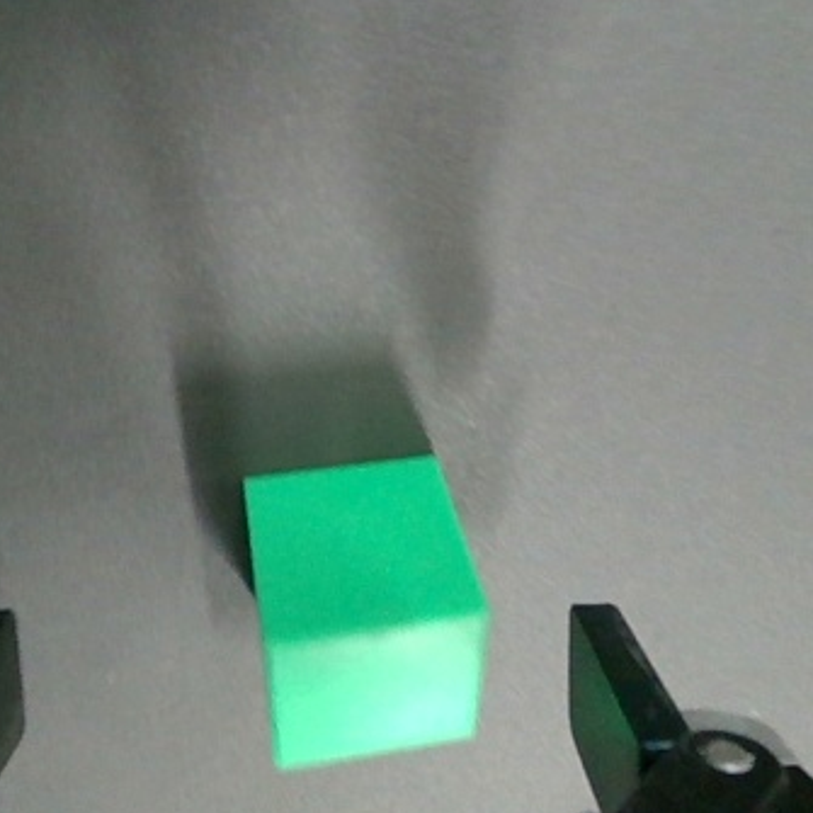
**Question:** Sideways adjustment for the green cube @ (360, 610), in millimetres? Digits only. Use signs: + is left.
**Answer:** -11

